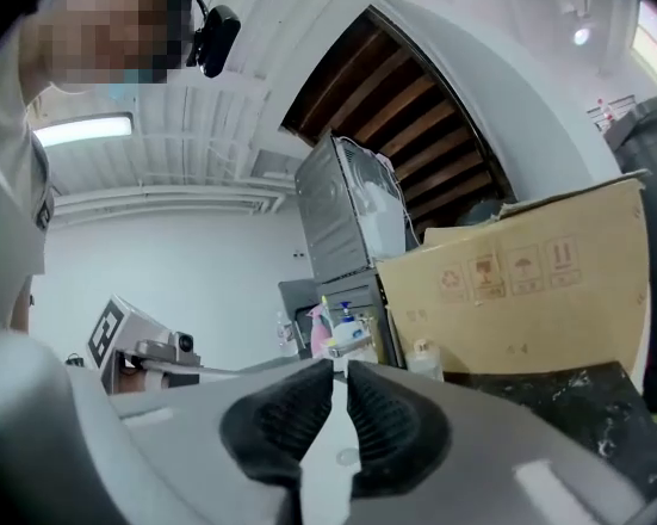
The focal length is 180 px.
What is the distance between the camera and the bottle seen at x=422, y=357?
The camera is 0.28 m from the bottle seen at x=422, y=357.
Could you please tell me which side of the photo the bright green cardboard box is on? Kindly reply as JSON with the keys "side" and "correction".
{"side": "right", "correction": "The cardboard box is brown, not bright green."}
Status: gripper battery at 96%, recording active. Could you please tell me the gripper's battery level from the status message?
The gripper's battery level is 96%.
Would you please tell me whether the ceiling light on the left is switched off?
No, it's lit.
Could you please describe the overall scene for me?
This is an indoor workspace with white walls, seen past a black two-fingered gripper over a grey surface. A cardboard box sits on the right, with several bottles and a tall grey appliance-like unit near the middle. A person stands at the left edge, near a white object bearing a black-and-white square marker.
